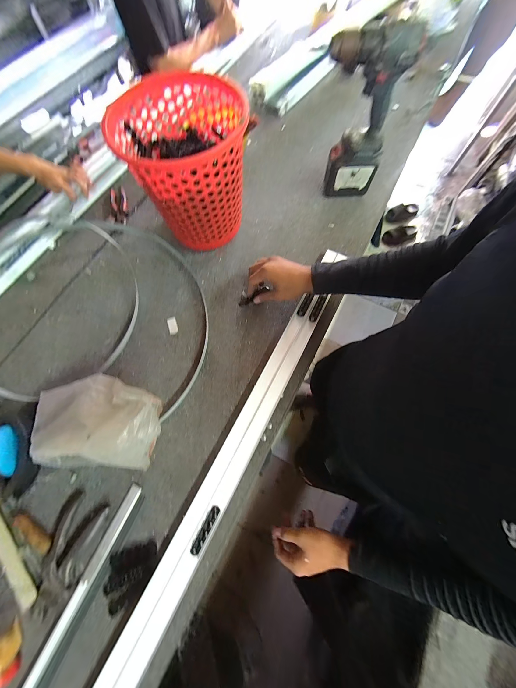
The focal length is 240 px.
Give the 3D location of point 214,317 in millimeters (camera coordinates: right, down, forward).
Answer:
(-105, -64, 574)

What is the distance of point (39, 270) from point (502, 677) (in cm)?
135.4

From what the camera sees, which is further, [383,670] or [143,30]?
[143,30]

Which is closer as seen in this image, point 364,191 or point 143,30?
point 364,191

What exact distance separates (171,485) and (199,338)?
1.007 ft

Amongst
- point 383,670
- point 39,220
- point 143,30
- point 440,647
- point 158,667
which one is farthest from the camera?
point 143,30

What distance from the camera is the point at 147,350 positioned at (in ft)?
1.808

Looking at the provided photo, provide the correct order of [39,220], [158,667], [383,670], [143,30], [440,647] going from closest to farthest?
1. [158,667]
2. [440,647]
3. [39,220]
4. [383,670]
5. [143,30]

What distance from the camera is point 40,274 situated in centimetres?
64.7

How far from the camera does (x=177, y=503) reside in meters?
0.455

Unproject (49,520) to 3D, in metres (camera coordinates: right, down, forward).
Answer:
(-0.398, 0.336, 0.452)

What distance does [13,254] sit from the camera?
0.615 meters

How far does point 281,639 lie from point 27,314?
190.6cm

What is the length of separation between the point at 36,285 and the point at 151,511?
0.640m

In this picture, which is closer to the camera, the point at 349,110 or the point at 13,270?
the point at 13,270

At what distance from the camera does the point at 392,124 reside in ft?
2.547

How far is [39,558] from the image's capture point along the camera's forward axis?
1.405 feet

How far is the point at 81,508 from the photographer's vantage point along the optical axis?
0.455m

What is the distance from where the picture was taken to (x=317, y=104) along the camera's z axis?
86.3 centimetres

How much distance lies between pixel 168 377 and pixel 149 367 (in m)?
0.054

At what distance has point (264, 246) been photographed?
648 mm

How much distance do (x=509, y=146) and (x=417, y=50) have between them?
2.017 metres

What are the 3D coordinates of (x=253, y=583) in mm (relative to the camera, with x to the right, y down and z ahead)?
(-28, 1519, 1503)
